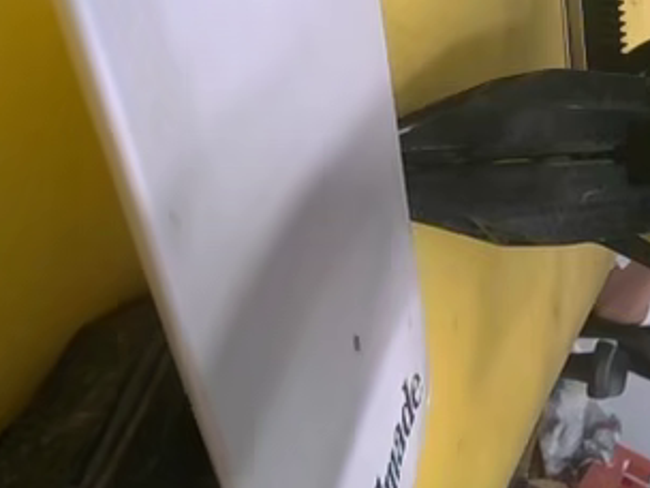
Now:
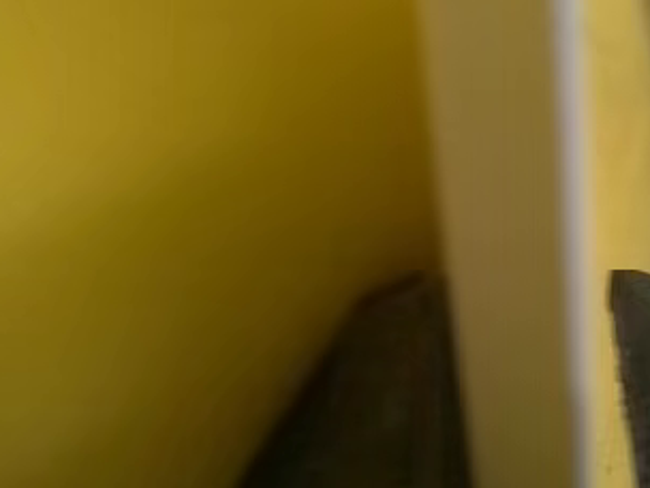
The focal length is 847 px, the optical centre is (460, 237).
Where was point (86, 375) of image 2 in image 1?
out of view
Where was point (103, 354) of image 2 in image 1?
out of view
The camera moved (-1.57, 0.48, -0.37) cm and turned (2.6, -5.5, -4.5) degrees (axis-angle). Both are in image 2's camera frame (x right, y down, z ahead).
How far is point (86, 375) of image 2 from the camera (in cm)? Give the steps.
In image 1: out of view, so can't triangulate
Estimated depth ~ 6.1 cm
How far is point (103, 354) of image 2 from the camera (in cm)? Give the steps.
In image 1: out of view, so can't triangulate
Estimated depth ~ 6.1 cm
